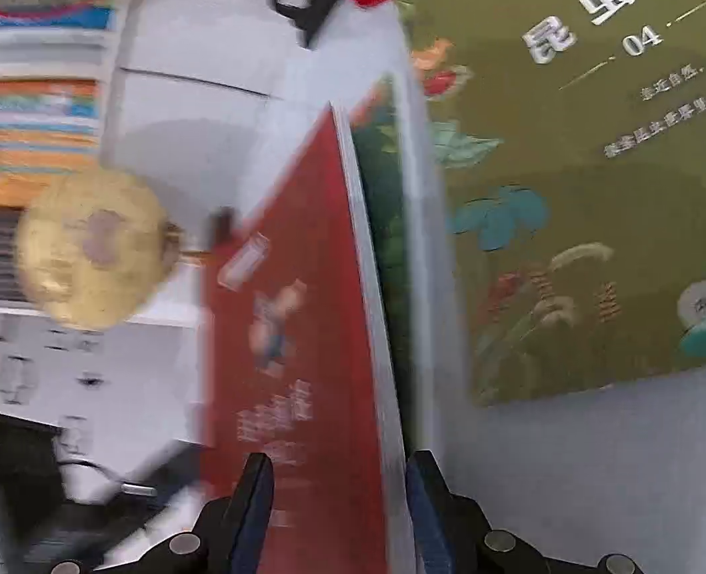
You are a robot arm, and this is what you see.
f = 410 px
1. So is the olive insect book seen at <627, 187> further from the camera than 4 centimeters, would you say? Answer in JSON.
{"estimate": true}
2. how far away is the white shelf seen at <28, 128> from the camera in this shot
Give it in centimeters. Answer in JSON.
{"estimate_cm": 39.5}
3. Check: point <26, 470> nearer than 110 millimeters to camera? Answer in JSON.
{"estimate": false}
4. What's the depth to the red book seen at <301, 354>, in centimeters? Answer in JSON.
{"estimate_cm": 16.6}
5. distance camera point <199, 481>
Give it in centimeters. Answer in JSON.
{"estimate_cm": 19.3}
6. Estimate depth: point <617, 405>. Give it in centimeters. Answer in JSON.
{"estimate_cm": 7.9}
